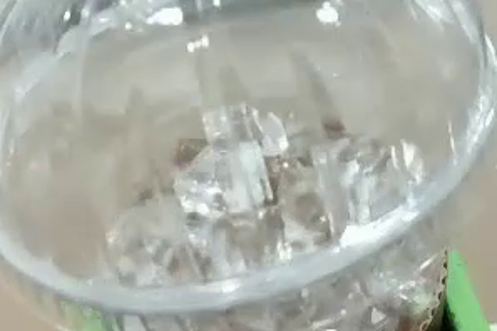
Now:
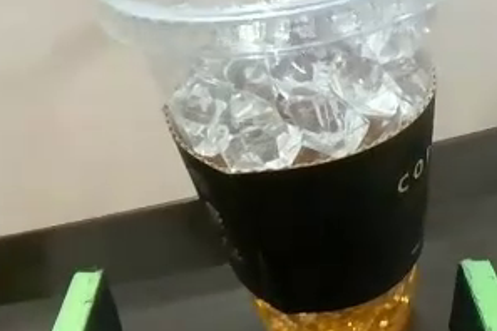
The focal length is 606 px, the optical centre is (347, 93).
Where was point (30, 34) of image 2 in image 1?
out of view
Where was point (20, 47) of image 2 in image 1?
out of view
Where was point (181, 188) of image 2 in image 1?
out of view
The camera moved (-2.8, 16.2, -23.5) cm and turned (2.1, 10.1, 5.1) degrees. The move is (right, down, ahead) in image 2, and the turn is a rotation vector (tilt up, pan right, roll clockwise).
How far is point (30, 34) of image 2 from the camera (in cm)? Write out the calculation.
In image 1: out of view, so can't triangulate
Depth by eye ≈ 47.1 cm
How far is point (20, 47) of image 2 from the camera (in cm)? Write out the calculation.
In image 1: out of view, so can't triangulate
Depth by eye ≈ 45.2 cm
